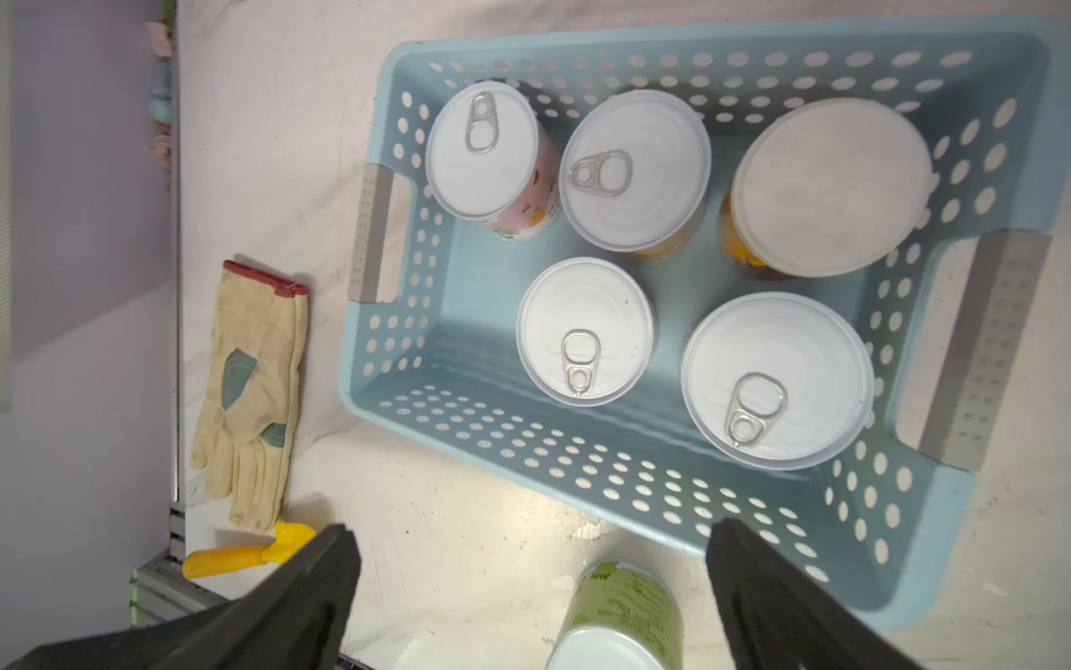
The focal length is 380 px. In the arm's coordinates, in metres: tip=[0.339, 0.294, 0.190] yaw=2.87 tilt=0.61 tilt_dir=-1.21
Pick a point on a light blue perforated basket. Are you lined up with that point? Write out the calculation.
Light blue perforated basket: pixel (579, 458)
Spot straight below the gripper: (628, 411)
Gap right in the picture ≈ -0.023 m
Gap up in the picture ≈ -0.020 m
Picture right, in the arm's axes = (cos(yaw), sin(yaw)) = (cos(2.87), sin(2.87)) = (-0.963, 0.268)
Picture up, in the arm's axes = (-sin(yaw), cos(yaw)) = (-0.268, -0.963)
Move = gap right × picture right + gap up × picture up = -0.023 × (-0.963, 0.268) + (-0.020) × (-0.268, -0.963) = (0.028, 0.013) m
Goal = tip + move = (0.339, 0.294) + (0.028, 0.013) = (0.367, 0.307) m
Length of the move = √(0.028² + 0.013²) = 0.031 m
Lined up (within 0.02 m)? 0.031 ≥ 0.02, so no
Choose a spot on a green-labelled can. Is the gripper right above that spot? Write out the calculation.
Green-labelled can: pixel (623, 614)
Spot straight below the gripper: (628, 411)
Gap right in the picture ≈ 0.003 m
Gap up in the picture ≈ -0.101 m
Picture right, in the arm's axes = (cos(yaw), sin(yaw)) = (cos(2.87), sin(2.87)) = (-0.963, 0.268)
Picture up, in the arm's axes = (-sin(yaw), cos(yaw)) = (-0.268, -0.963)
Move = gap right × picture right + gap up × picture up = 0.003 × (-0.963, 0.268) + (-0.101) × (-0.268, -0.963) = (0.024, 0.098) m
Goal = tip + move = (0.339, 0.294) + (0.024, 0.098) = (0.363, 0.392) m
Length of the move = √(0.024² + 0.098²) = 0.101 m
Lined up (within 0.02 m)? 0.101 ≥ 0.02, so no
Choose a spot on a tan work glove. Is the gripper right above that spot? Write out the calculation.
Tan work glove: pixel (252, 395)
Spot straight below the gripper: (628, 411)
Gap right in the picture ≈ -0.364 m
Gap up in the picture ≈ -0.010 m, after correcting for the viewing angle (in raw pixels, the point is above the landing spot)
Picture right, in the arm's axes = (cos(yaw), sin(yaw)) = (cos(2.87), sin(2.87)) = (-0.963, 0.268)
Picture up, in the arm's axes = (-sin(yaw), cos(yaw)) = (-0.268, -0.963)
Move = gap right × picture right + gap up × picture up = -0.364 × (-0.963, 0.268) + (-0.010) × (-0.268, -0.963) = (0.353, -0.088) m
Goal = tip + move = (0.339, 0.294) + (0.353, -0.088) = (0.692, 0.206) m
Length of the move = √(0.353² + (-0.088)²) = 0.364 m
Lined up (within 0.02 m)? 0.364 ≥ 0.02, so no
